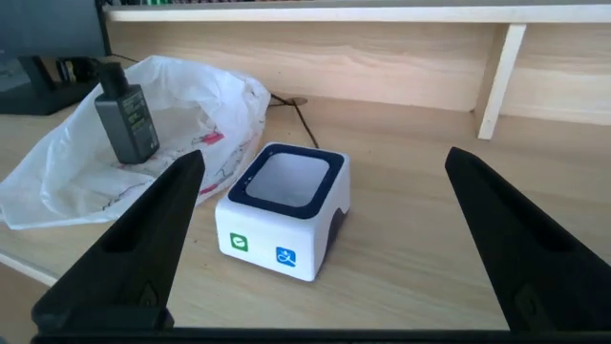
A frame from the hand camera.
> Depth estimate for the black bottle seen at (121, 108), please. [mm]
It's about 426 mm away.
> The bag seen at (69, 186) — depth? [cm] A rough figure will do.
Looks like 40 cm.
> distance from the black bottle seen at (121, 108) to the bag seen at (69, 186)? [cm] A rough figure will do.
Straight line: 12 cm.
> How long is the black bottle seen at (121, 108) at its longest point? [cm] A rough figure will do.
Approximately 14 cm.
